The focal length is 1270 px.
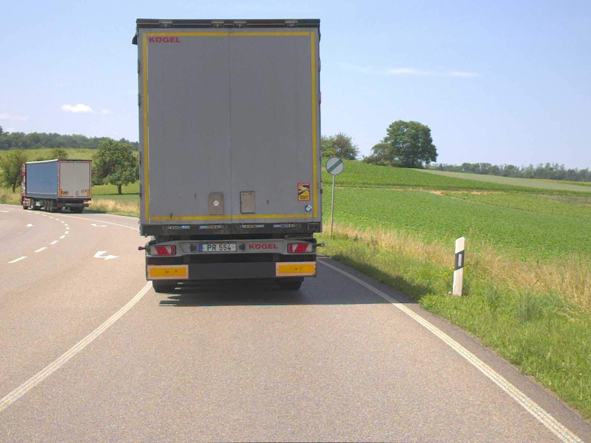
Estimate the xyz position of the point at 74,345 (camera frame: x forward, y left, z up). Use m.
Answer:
(13.12, 2.29, -1.28)

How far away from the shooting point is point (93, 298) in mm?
19230

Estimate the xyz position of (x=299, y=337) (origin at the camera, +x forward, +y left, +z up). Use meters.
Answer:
(13.90, -0.04, -1.26)

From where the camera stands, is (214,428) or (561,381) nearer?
(214,428)

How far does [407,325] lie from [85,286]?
837 cm

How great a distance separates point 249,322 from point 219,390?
18.1ft

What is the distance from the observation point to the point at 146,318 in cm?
1605

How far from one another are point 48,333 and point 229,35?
4.97m

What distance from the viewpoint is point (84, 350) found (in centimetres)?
1270

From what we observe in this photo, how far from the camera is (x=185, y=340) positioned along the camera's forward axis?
1360 cm

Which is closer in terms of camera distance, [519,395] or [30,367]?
[519,395]

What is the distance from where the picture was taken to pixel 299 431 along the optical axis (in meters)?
8.32

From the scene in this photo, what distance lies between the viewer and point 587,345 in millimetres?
12568

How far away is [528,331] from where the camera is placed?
14370 millimetres

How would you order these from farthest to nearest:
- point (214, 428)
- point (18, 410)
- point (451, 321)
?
point (451, 321)
point (18, 410)
point (214, 428)

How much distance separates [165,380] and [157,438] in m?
2.62

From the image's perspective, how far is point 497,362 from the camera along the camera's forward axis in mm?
11900

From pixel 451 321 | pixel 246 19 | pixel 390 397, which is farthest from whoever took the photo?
pixel 246 19

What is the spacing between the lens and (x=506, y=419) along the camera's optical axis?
8.76 metres

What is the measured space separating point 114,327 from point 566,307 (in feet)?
18.2

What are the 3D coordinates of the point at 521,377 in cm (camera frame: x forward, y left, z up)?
(1085, -194, -133)

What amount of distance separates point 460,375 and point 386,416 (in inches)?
85.3

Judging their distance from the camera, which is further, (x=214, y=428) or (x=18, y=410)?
(x=18, y=410)
